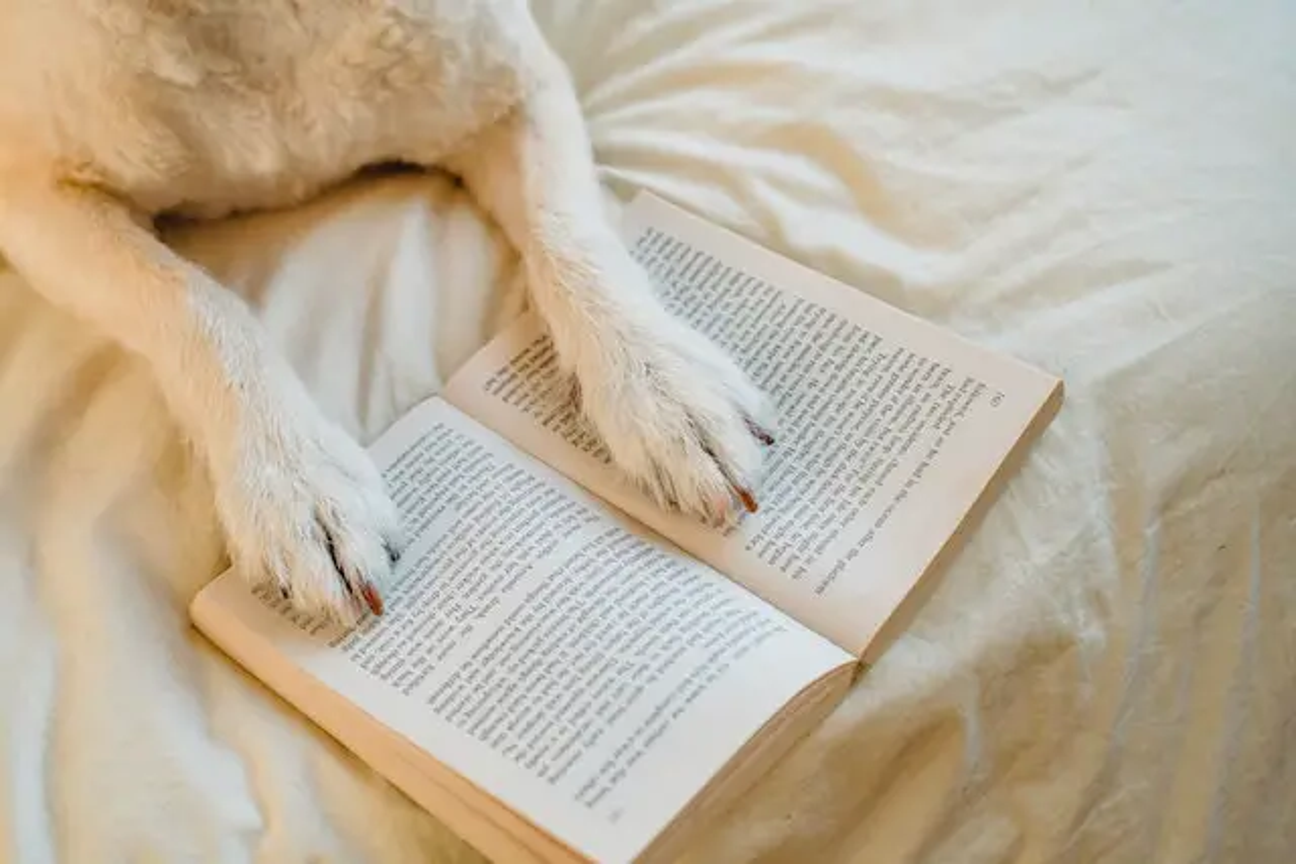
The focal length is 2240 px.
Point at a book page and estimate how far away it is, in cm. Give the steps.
Pixel: (831, 403)
Edge pixels: (509, 330), (989, 482)
Size in pixels = √((989 - 509)² + (482 - 330)²) = 503 px
Physical size ≈ 17.5 cm
Distance from the camera = focal length × physical size / size in pixels = 2240 × 17.5 / 503 = 77.9 cm
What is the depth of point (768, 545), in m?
0.747
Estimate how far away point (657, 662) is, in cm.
70.9
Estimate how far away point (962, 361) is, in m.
0.787
